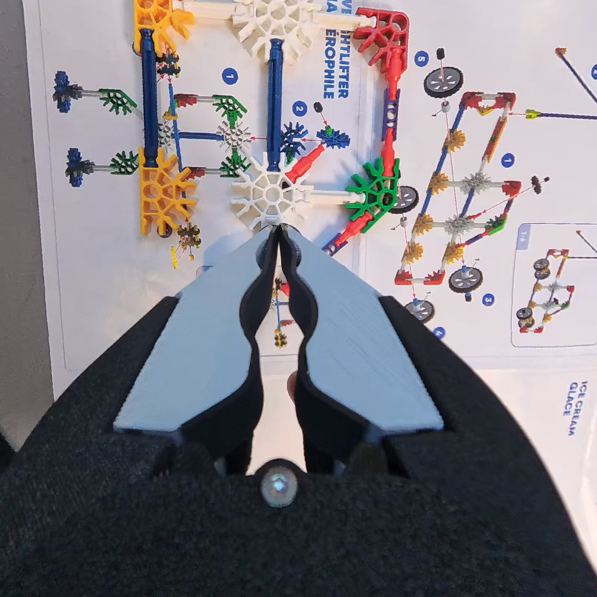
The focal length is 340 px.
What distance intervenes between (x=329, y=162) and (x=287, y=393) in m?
0.117

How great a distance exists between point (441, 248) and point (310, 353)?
0.410ft

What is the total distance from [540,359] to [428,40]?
0.175 m

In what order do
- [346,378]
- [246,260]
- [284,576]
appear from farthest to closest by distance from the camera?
1. [246,260]
2. [346,378]
3. [284,576]

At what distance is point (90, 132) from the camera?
0.452 feet

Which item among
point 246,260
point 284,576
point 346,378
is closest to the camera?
point 284,576

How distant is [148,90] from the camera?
133mm

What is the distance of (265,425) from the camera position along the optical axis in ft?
0.604

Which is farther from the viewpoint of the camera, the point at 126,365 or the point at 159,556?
the point at 126,365

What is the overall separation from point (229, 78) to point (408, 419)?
0.489ft

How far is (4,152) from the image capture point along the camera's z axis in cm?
13.4

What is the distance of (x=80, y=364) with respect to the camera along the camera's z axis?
0.530 ft

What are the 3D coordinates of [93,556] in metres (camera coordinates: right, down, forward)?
(-0.027, 0.033, 0.047)

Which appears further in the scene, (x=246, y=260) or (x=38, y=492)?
(x=246, y=260)

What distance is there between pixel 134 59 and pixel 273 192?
0.266ft

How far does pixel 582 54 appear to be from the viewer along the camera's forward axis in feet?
0.530

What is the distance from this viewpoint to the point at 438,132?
16.1 centimetres

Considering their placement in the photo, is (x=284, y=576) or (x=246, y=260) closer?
(x=284, y=576)

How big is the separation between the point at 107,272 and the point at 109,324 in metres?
0.025

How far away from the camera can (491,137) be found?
165 millimetres

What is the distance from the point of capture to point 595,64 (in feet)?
0.537

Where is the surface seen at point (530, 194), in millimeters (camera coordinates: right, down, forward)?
(118, -54, 176)

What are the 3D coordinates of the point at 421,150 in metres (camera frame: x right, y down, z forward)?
(0.059, -0.072, 0.162)
